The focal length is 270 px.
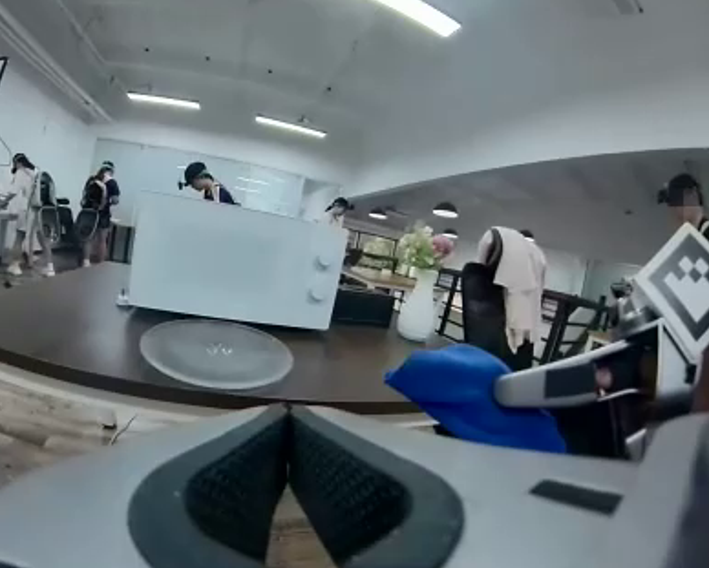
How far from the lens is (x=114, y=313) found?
42.0 cm

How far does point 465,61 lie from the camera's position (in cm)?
293.5

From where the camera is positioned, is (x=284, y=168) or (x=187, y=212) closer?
(x=187, y=212)

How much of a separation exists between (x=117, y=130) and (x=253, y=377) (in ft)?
20.37

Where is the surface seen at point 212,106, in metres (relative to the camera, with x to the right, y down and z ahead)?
(-2.662, -3.586, 4.375)

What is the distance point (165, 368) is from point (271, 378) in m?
0.15

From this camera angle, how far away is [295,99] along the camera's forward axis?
4538 millimetres

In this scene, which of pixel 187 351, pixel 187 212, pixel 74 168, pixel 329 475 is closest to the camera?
pixel 329 475

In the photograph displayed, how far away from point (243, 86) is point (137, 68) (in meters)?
2.01

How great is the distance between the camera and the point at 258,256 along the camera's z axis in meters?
0.54

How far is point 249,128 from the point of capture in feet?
15.53

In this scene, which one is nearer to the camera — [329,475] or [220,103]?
[329,475]

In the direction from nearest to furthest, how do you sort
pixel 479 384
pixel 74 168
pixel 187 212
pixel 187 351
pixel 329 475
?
pixel 329 475 < pixel 479 384 < pixel 187 351 < pixel 187 212 < pixel 74 168

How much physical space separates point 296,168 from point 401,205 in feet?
7.65

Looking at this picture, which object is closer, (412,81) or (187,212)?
(187,212)

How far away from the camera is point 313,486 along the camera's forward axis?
0.294 ft

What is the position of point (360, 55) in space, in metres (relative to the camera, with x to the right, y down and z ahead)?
(0.250, -3.175, 3.232)

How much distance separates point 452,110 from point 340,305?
152.93 inches

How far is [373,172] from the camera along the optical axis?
535.1 centimetres

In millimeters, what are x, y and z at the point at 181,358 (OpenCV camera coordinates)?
(-251, 117, 351)

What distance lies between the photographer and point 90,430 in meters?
0.79

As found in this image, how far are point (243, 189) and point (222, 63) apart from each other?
2363mm

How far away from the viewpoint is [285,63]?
3.47 m
